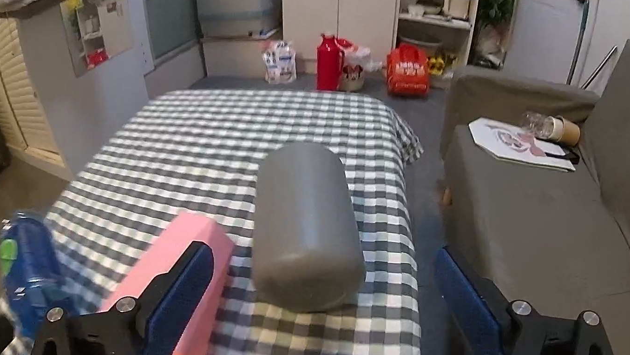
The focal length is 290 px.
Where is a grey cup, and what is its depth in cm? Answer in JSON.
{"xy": [306, 225], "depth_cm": 15.8}
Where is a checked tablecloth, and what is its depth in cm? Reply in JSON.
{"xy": [232, 141], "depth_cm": 33.1}
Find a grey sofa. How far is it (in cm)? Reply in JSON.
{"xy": [557, 225], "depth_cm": 46.2}
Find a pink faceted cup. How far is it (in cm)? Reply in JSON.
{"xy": [156, 258], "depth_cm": 14.5}
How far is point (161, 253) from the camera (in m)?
0.148
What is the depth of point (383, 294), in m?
0.185
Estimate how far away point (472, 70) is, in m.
0.752
